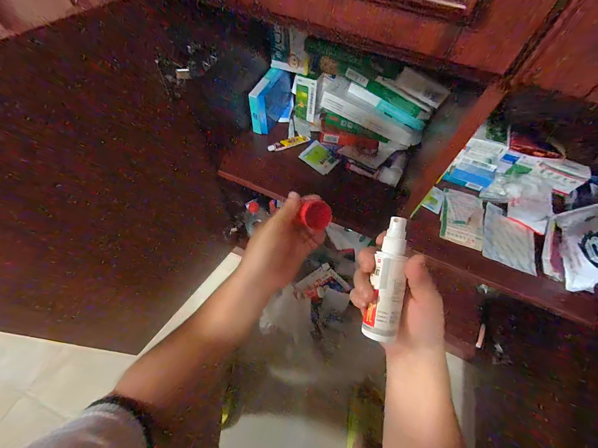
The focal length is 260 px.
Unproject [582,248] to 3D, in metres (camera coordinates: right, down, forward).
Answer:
(0.527, 0.046, 0.480)

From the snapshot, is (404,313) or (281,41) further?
(281,41)

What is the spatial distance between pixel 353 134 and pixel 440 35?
0.23 metres

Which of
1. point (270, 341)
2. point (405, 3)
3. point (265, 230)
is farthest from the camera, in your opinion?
point (270, 341)

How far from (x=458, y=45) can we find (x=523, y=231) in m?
0.39

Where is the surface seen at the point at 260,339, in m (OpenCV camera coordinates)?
(-0.103, 0.311, 0.695)

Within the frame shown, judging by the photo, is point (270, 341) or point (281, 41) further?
point (270, 341)

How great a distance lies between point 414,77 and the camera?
0.51 meters

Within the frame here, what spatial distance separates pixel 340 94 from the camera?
1.838ft

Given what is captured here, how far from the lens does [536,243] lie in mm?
525

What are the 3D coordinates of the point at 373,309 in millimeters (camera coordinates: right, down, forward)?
(72, 82, 249)

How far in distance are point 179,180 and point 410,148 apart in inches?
19.30

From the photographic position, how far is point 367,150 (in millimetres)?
597

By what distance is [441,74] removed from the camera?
1.611 ft

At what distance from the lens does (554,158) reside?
1.802 ft

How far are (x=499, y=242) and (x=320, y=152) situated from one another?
0.42m

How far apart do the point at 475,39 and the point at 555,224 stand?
15.97 inches

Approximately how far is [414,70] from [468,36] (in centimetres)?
9.3

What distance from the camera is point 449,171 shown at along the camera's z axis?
582 mm

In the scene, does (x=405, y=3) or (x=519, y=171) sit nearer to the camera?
(x=405, y=3)

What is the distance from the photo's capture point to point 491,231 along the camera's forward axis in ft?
1.74

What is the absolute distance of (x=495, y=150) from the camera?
0.52 m

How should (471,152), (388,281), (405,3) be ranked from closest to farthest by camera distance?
(388,281) → (405,3) → (471,152)
